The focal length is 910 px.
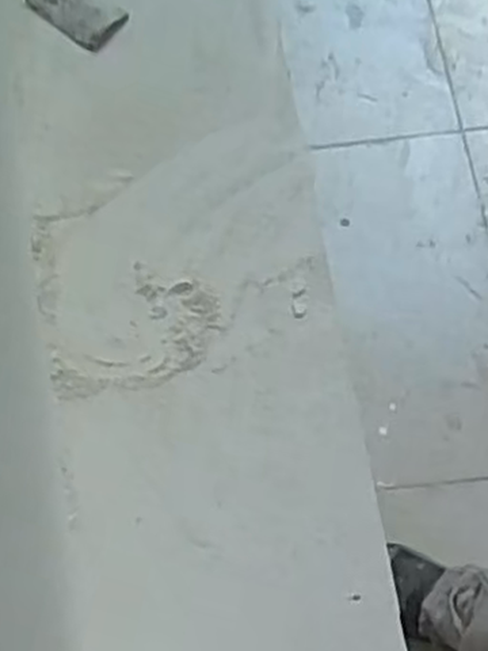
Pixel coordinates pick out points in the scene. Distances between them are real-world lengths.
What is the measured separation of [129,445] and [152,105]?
35.8 cm

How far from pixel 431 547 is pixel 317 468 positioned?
0.652m

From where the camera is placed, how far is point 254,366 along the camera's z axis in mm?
812

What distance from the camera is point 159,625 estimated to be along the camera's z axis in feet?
2.382

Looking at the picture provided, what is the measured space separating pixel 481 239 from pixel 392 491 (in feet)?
1.541

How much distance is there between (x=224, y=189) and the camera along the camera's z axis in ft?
2.876

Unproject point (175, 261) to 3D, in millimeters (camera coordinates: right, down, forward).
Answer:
(-64, -59, 847)

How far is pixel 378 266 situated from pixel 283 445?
78.3cm

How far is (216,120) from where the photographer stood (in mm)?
927

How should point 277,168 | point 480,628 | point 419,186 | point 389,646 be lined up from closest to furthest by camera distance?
point 389,646 < point 480,628 < point 277,168 < point 419,186

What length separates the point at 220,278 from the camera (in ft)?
2.768

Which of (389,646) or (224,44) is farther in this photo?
(224,44)

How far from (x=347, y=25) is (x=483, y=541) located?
96.5 centimetres

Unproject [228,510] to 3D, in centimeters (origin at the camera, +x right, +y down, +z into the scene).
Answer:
(-1.3, 15.7, 75.9)

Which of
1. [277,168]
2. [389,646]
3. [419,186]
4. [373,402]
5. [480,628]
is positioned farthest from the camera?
[419,186]

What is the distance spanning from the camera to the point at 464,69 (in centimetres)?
168.2

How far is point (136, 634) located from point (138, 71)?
1.825 ft

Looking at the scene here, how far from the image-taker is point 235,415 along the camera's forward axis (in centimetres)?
79.4

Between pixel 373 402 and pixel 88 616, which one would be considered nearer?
pixel 88 616

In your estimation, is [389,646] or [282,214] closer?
[389,646]

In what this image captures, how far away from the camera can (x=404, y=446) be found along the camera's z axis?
1377mm

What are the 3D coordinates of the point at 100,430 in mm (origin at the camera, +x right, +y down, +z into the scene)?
(-125, 92, 784)

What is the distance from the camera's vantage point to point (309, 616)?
0.732 metres
